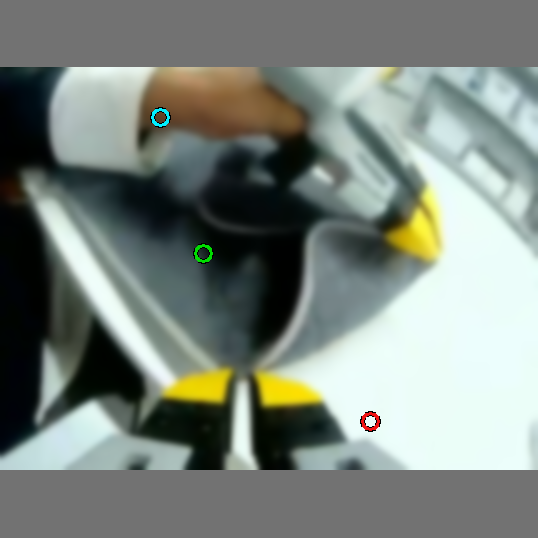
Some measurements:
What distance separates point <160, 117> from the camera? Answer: 15.5 cm
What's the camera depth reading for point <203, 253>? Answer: 19.0 cm
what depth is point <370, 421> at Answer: 15.5 cm
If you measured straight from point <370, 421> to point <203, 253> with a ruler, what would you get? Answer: 16.3 cm
